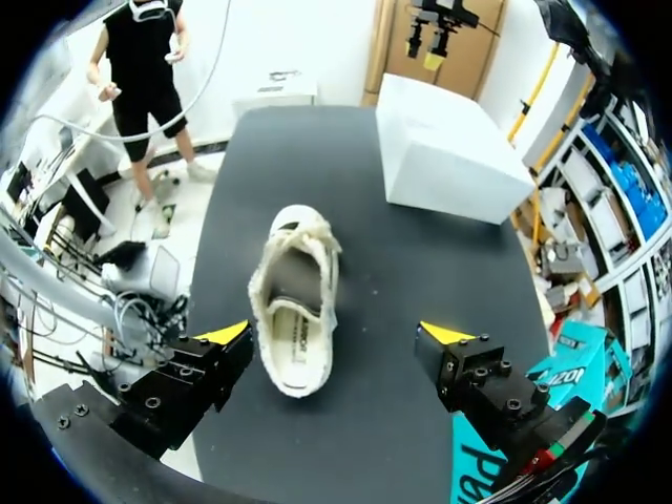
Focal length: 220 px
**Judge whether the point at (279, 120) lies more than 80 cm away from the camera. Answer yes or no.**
no

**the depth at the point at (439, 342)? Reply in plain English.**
The depth of the point at (439, 342) is 7.7 cm.

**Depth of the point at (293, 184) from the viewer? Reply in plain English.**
Measured from the camera, the point at (293, 184) is 41.0 cm away.

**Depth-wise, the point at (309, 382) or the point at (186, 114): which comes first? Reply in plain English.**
Weighing the point at (309, 382) against the point at (186, 114) for camera distance, the nearer is the point at (309, 382).

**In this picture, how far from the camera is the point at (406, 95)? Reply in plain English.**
The depth at the point at (406, 95) is 39.5 cm.

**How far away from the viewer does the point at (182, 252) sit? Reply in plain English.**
The point at (182, 252) sits 107.9 cm from the camera.

